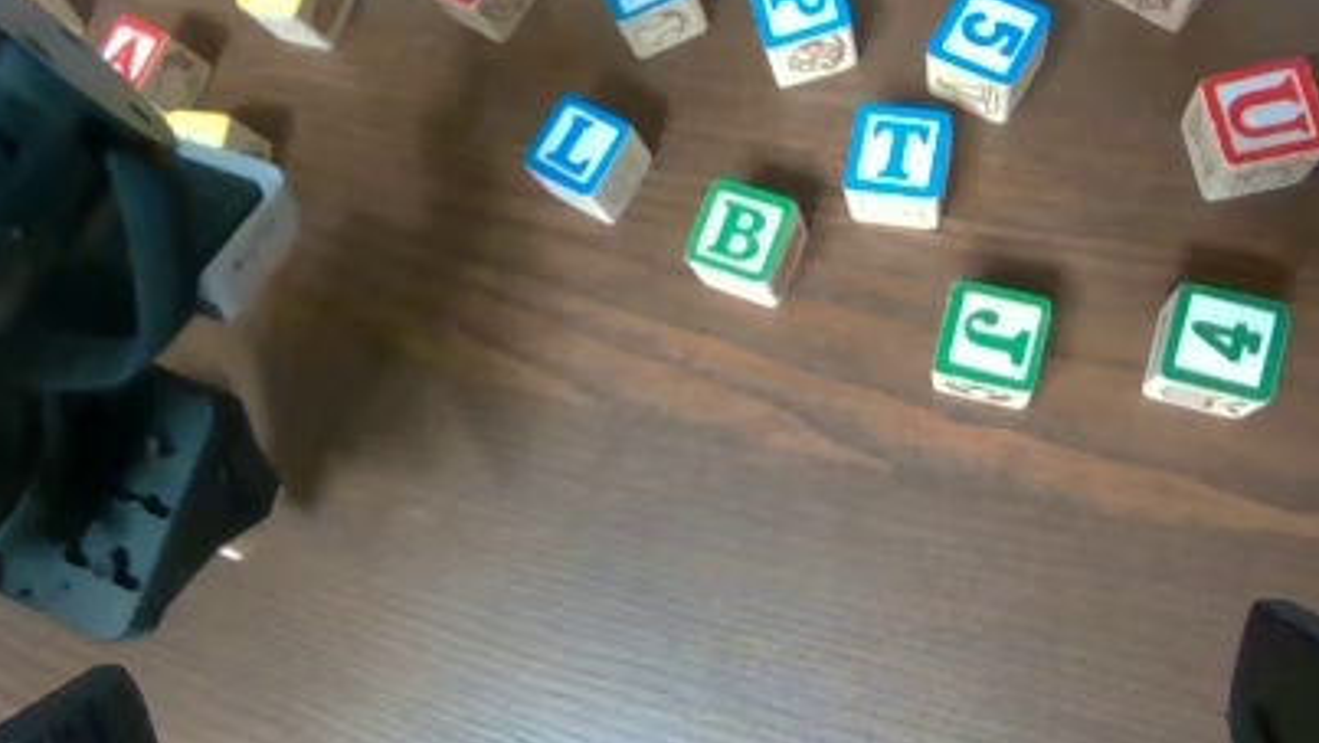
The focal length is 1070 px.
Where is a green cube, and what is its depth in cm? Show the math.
Location: (1215, 355)
Endpoints: (1204, 409), (1230, 294)
Size in pixels = sqrt((1230 - 1204)^2 + (409 - 294)^2) = 118 px
True size: about 3.4 cm
Distance = focal length * true size / size in pixels = 1070 * 3.4 / 118 = 30.8 cm
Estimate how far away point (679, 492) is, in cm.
36.3
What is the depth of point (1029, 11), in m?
0.337
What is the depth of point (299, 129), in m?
0.439
